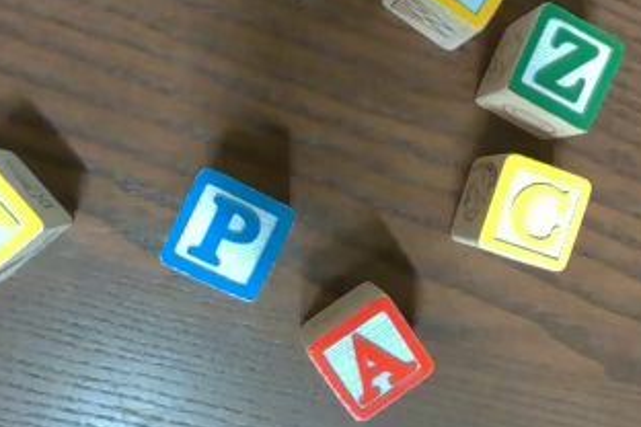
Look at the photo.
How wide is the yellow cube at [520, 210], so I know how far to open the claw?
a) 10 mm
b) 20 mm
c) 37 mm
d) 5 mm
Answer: c)
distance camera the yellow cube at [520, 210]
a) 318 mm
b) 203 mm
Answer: b)
